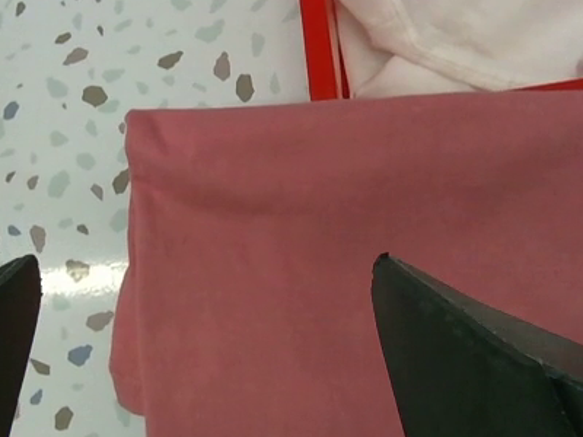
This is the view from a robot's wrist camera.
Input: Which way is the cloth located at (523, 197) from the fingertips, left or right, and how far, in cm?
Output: Right: 14.0 cm
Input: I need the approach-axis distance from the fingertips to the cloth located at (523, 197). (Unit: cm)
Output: Around 8.2 cm
